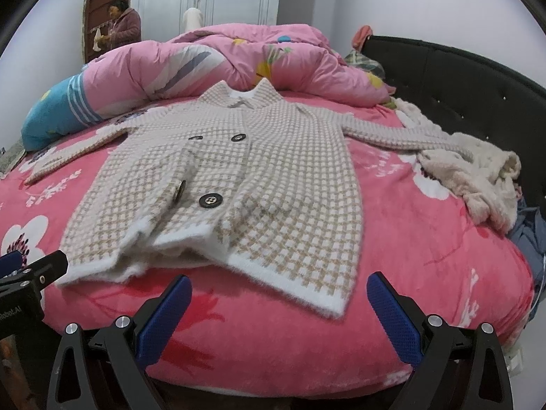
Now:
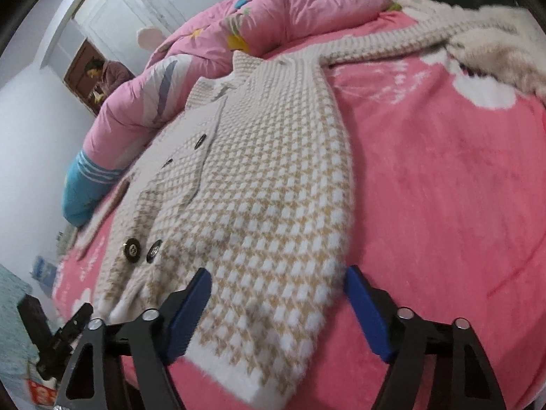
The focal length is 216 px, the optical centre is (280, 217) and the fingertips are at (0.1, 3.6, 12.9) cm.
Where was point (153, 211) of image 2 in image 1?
[193, 169]
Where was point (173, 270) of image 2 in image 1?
[245, 218]
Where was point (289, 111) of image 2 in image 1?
[318, 152]
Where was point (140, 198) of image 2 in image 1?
[183, 153]
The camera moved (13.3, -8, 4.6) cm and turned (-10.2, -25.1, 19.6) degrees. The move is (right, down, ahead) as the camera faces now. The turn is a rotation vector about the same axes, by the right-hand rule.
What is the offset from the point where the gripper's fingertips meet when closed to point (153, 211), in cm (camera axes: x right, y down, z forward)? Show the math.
Same point in image 1: (193, 169)
Lens distortion: too large to triangulate
Estimated depth: about 20.2 cm
Right of the camera: about -13.5 cm
Down from the camera: about -0.6 cm
Offset = (right, down, depth) - fingertips = (-13.5, -0.6, 20.2) - (0.1, 3.6, 12.9) = (-13.6, -4.2, 7.3) cm
Between the fingers? no
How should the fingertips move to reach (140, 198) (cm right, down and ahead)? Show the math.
Same point in image 1: (183, 153)
Lens distortion: too large to triangulate
Estimated depth: about 21.2 cm
Right of the camera: about -16.2 cm
Down from the camera: about -2.2 cm
Offset = (right, down, depth) - fingertips = (-16.2, -2.2, 21.2) - (0.1, 3.6, 12.9) = (-16.3, -5.8, 8.3) cm
Between the fingers? no
